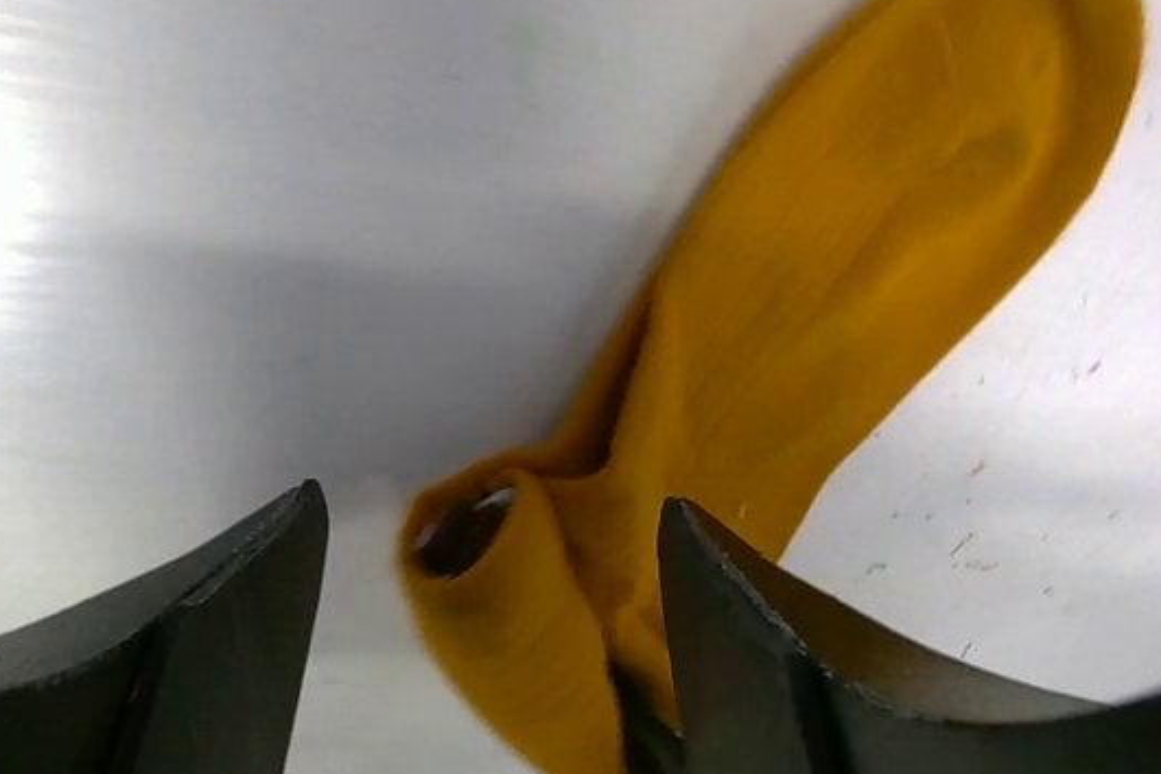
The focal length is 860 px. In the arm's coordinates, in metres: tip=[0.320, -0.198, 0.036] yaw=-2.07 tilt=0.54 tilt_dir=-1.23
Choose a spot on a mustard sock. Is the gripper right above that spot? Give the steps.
Mustard sock: pixel (925, 154)
Going straight down, the gripper lands at: (446, 436)
Gap right in the image ≈ 0.101 m
Gap up in the image ≈ 0.051 m
Image right, in the arm's axes = (cos(yaw), sin(yaw)) = (cos(-2.07), sin(-2.07)) = (-0.479, -0.878)
Image up, in the arm's axes = (-sin(yaw), cos(yaw)) = (0.878, -0.479)
Move = gap right × image right + gap up × image up = 0.101 × (-0.479, -0.878) + 0.051 × (0.878, -0.479) = (-0.004, -0.113) m
New position = tip + move = (0.320, -0.198) + (-0.004, -0.113) = (0.316, -0.311) m
Distance to move = √((-0.004)² + (-0.113)²) = 0.113 m
Lined up (within 0.02 m)? 0.113 ≥ 0.02, so no
